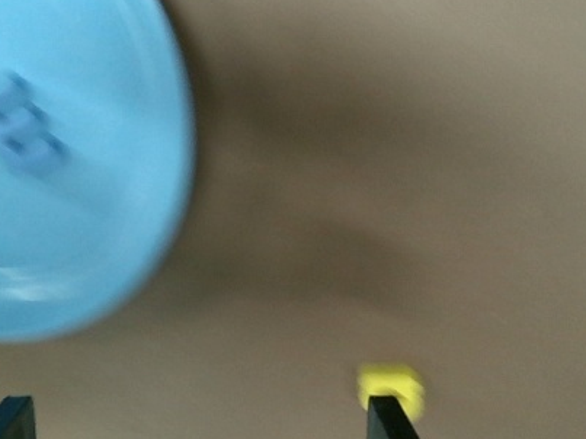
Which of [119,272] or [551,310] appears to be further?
[551,310]

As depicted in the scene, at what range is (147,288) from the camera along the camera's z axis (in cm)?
25.1

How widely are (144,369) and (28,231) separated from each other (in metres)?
0.088

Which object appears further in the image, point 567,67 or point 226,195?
point 226,195

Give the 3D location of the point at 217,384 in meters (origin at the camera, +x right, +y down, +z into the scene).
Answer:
(-0.037, 0.079, 0.272)

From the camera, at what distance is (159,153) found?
209mm

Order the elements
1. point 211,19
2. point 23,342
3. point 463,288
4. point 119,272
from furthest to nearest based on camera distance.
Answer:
point 23,342 > point 463,288 > point 119,272 > point 211,19

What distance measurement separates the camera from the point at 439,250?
236mm

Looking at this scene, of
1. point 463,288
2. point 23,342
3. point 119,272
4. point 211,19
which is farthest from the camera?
point 23,342

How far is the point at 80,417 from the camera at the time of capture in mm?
287

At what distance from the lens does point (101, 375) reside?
27.5 cm

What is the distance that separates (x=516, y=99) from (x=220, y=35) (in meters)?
0.110

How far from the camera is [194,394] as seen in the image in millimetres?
276

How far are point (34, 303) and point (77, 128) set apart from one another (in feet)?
0.264

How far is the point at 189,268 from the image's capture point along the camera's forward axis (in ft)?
0.805

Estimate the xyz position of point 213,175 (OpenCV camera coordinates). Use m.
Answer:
(-0.033, -0.018, 0.226)

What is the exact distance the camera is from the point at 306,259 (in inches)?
9.47

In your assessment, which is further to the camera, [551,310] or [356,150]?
[551,310]

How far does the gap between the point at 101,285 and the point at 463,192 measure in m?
0.149

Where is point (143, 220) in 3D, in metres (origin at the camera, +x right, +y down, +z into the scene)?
(-0.059, 0.000, 0.218)

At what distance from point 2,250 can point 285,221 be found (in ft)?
0.414

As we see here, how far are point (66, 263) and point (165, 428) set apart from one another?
106 mm

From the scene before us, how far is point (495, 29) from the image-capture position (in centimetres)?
19.9
